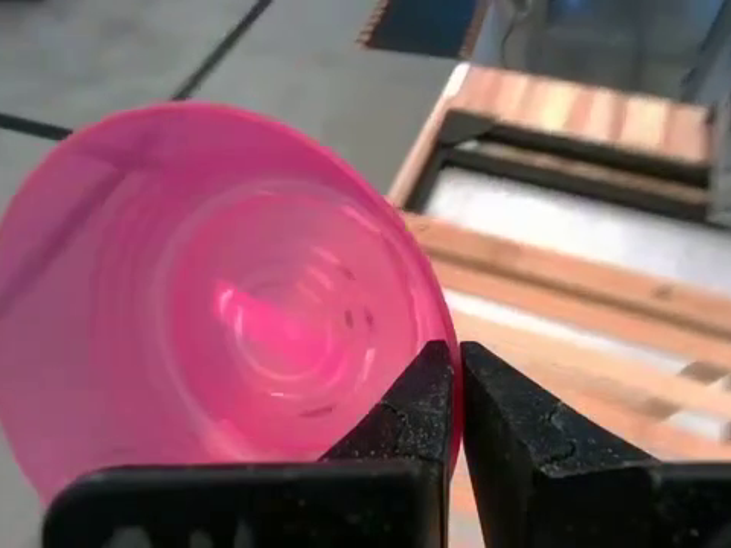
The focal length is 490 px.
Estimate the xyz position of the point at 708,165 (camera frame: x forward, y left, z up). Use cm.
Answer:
(49.8, -37.0, 11.8)

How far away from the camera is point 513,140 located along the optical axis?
55.1cm

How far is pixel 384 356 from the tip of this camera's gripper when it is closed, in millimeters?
33

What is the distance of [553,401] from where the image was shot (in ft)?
0.241

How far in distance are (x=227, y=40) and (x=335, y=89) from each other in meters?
0.621

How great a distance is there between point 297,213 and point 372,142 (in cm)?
165.3

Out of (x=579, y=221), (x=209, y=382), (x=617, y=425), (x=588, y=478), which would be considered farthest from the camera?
(x=579, y=221)

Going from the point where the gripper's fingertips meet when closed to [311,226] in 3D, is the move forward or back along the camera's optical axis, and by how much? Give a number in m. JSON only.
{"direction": "forward", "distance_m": 0.032}

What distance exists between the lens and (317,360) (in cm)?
14.7

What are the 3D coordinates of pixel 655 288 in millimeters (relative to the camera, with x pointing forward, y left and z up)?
(255, -158, -8)

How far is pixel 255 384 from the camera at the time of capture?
0.153m

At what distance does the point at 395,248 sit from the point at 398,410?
0.063 metres

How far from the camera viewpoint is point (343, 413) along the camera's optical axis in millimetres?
142

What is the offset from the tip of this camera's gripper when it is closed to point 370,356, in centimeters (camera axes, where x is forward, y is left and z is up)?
(3.1, 1.8, -0.3)

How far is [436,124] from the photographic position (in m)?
0.569

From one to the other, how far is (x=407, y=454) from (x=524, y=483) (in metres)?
0.016

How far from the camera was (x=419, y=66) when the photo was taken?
1.935 m

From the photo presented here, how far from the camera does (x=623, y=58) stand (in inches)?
64.82

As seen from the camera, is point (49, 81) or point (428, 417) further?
point (49, 81)

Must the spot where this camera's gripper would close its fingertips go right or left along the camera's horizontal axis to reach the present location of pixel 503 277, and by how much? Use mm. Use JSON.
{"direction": "right", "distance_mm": 59}

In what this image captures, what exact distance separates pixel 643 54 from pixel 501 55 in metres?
0.516

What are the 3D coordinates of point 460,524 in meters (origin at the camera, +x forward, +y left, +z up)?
(0.211, -0.042, -0.110)

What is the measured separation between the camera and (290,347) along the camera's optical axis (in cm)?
15.0

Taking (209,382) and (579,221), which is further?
(579,221)

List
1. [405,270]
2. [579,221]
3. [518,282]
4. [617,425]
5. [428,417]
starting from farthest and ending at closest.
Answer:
[579,221]
[518,282]
[617,425]
[405,270]
[428,417]

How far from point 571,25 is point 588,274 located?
1.889 m

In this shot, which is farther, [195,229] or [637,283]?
[637,283]
